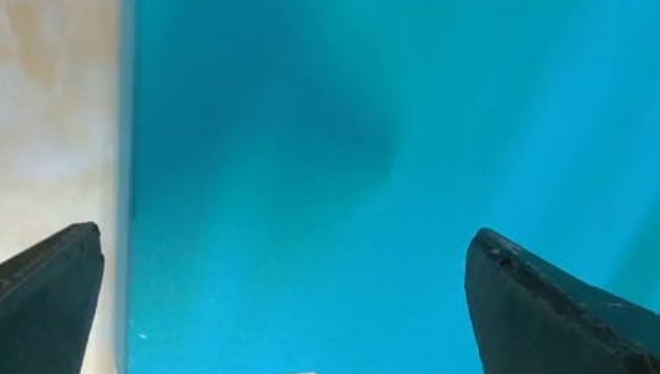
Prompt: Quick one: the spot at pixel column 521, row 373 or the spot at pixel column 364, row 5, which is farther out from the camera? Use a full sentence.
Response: In terms of distance to the camera, between the spot at pixel column 364, row 5 and the spot at pixel column 521, row 373 the larger belongs to the spot at pixel column 364, row 5.

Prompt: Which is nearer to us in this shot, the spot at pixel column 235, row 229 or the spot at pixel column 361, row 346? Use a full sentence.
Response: From the camera's viewpoint, the closer of the spot at pixel column 235, row 229 and the spot at pixel column 361, row 346 is the spot at pixel column 235, row 229.

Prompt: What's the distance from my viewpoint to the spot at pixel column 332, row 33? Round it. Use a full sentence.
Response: The picture puts the spot at pixel column 332, row 33 at a depth of 0.15 m.

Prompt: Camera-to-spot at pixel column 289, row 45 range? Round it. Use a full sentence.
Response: From the viewpoint of this photo, the spot at pixel column 289, row 45 is 0.15 m away.

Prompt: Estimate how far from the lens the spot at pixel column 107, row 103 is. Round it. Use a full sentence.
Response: The spot at pixel column 107, row 103 lies at roughly 0.16 m from the camera.

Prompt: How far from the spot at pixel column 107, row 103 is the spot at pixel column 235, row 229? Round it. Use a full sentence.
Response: The spot at pixel column 107, row 103 lies at a distance from the spot at pixel column 235, row 229 of about 0.05 m.

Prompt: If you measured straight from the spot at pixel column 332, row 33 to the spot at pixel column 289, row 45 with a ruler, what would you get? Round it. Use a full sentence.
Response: Measured point to point, the spot at pixel column 332, row 33 and the spot at pixel column 289, row 45 are 0.01 m apart.

